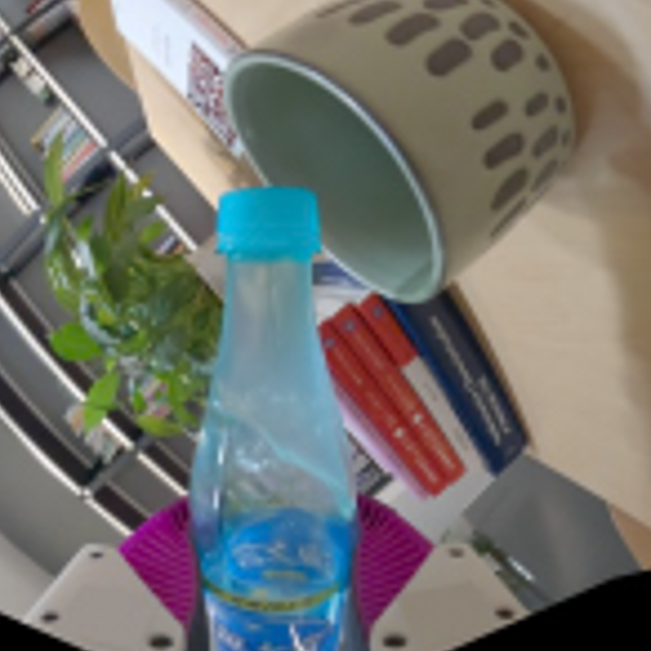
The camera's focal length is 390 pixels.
**Find the difference in distance from the camera, the spot at pixel x=220, y=189 versus the cup seen at x=425, y=118. Give it in m. Round it. Answer in a sentence.**
From the camera, the spot at pixel x=220, y=189 is more distant than the cup seen at x=425, y=118 by 0.60 m.

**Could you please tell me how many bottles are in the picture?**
One bottle.

**how far is it the spot at pixel x=46, y=577 to the spot at pixel x=104, y=176
Give it in m. Round it. Answer in a sentence.**
The estimated distance from the spot at pixel x=104, y=176 to the spot at pixel x=46, y=577 is 2.61 m.

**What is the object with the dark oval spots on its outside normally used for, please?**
It is a cup, normally used for holding drinks.

**how far between the cup seen at x=425, y=118 and the spot at pixel x=158, y=452
Give it in m. Round it. Answer in a sentence.**
The Euclidean distance from the cup seen at x=425, y=118 to the spot at pixel x=158, y=452 measures 2.05 m.

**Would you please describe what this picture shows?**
A gripper with purple ribbed fingers holds a clear plastic bottle with a blue cap near a spotted cup on a wooden table, with books, a green plant and shelves behind.

